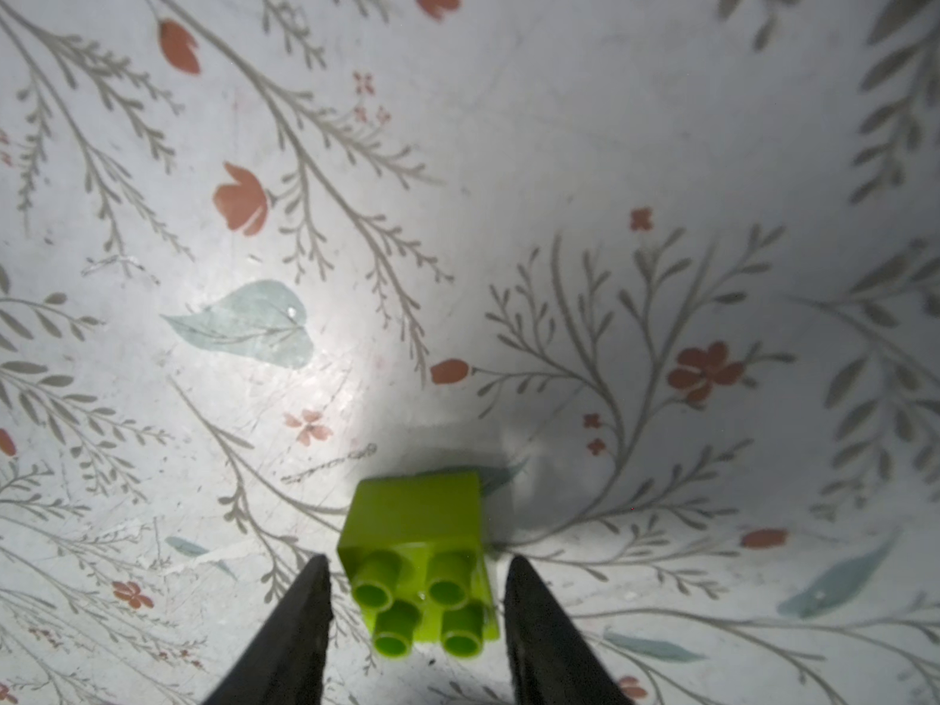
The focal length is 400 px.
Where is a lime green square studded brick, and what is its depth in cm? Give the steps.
Position in the image: (409, 549)
Endpoints: (348, 577), (483, 560)
Apparent size = √((483 − 348)² + (577 − 560)²) = 136 px
Real size ≈ 3.0 cm
Depth = focal length × real size ÷ apparent size = 400 × 3.0 ÷ 136 = 8.8 cm
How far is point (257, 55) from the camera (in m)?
0.07
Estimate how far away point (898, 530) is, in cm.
9.0
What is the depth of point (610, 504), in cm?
9.7
